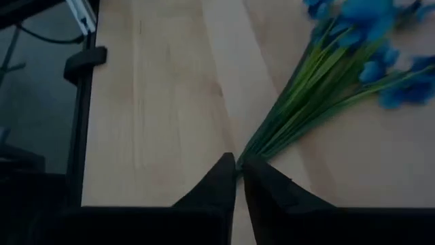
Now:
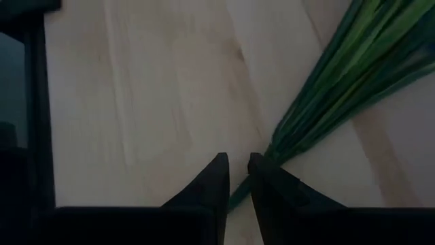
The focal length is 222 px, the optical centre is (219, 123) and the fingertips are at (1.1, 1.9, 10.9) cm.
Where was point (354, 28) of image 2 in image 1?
[298, 76]
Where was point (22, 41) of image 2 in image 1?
[77, 85]
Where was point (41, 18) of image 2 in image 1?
[91, 70]
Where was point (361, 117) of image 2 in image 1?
[303, 142]
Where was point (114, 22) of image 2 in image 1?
[139, 70]
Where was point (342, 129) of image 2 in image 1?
[289, 150]
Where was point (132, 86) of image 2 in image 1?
[146, 113]
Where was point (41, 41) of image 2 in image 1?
[88, 84]
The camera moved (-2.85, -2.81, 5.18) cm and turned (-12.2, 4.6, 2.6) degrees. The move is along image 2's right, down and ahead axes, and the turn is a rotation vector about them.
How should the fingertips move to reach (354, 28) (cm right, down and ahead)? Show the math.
Same point in image 1: (298, 76)
Lens distortion: small
With the camera's turn undone = (298, 76) rotated by (12.2, -4.6, -2.6) degrees = (280, 22)
Parallax in x = 280 - 354 = -74 px
Pixels from centre = 280 - 219 = 61 px
Depth = (focal length * move right - pixels from centre * move ahead) / parallax = (222 * (-2.85) - 61 * 5.18) / (-74) = (-632.7 - 315.98) / (-74) = -948.68 / (-74) = 12.8 cm
Right of the camera = (x - centre x) * depth / focal length = (354 - 219) * 12.8 / 222 = 7.8 cm
Down from the camera = (y - centre y) * depth / focal length = (28 - 123) * 12.8 / 222 = -5.5 cm
Offset = (right, down, depth) - fingertips = (7.8, -5.5, 12.8) - (1.1, 1.9, 10.9) = (6.7, -7.4, 1.9) cm
Between the fingers? no
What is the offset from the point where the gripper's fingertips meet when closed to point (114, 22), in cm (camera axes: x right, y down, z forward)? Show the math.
Same point in image 1: (139, 70)
Lens distortion: small
With the camera's turn undone = (139, 70) rotated by (12.2, -4.6, -2.6) degrees = (107, 18)
Parallax in x = 107 - 114 = -7 px, too small to triangulate
Estimated depth: about 15.5 cm
Right of the camera = (x - centre x) * depth / focal length = (114 - 219) * 15.5 / 222 = -7.3 cm
Down from the camera = (y - centre y) * depth / focal length = (22 - 123) * 15.5 / 222 = -7.1 cm
Offset = (right, down, depth) - fingertips = (-7.3, -7.1, 15.5) - (1.1, 1.9, 10.9) = (-8.4, -9.0, 4.6) cm
Between the fingers? no
